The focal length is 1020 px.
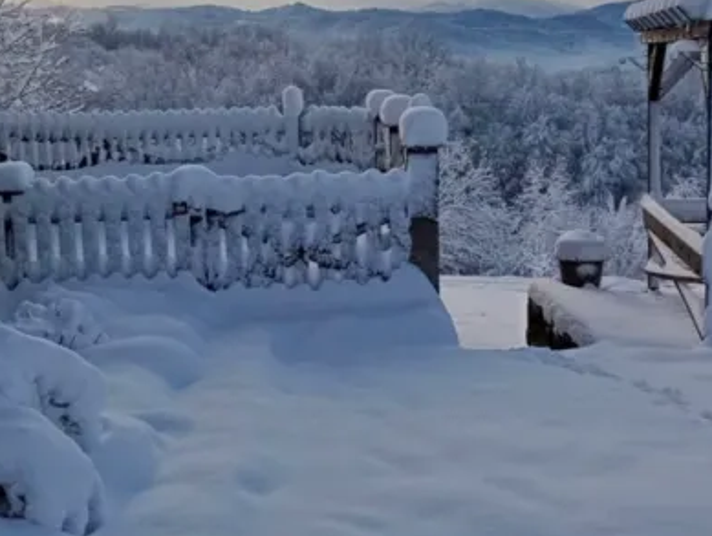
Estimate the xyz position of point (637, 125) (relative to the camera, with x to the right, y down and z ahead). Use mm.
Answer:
(14175, -7147, 49823)

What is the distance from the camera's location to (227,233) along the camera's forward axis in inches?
321

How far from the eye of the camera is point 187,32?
6312 centimetres

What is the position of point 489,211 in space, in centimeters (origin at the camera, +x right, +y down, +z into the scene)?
(503, -213, 3808)

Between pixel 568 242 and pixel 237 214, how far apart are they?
13.1 ft

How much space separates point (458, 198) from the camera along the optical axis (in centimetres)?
3740

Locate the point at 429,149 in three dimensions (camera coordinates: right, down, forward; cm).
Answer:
(59, -95, 810)

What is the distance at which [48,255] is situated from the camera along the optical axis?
8.30 meters

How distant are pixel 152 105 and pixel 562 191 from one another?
768 inches

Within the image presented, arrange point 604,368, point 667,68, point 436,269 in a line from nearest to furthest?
point 604,368 < point 436,269 < point 667,68

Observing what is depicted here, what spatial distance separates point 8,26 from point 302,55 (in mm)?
35457

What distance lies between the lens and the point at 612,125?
163ft

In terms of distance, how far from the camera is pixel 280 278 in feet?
27.0

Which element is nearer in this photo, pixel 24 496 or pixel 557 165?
pixel 24 496

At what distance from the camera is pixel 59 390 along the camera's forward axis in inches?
182

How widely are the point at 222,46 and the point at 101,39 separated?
23.0ft

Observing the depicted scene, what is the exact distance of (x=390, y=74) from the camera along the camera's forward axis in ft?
184

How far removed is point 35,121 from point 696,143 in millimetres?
38424

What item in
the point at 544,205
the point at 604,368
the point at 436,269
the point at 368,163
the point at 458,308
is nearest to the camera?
the point at 604,368

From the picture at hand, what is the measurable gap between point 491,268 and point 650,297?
2812cm

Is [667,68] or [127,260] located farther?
[667,68]

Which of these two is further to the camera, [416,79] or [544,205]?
[416,79]

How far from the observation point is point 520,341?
1037 cm
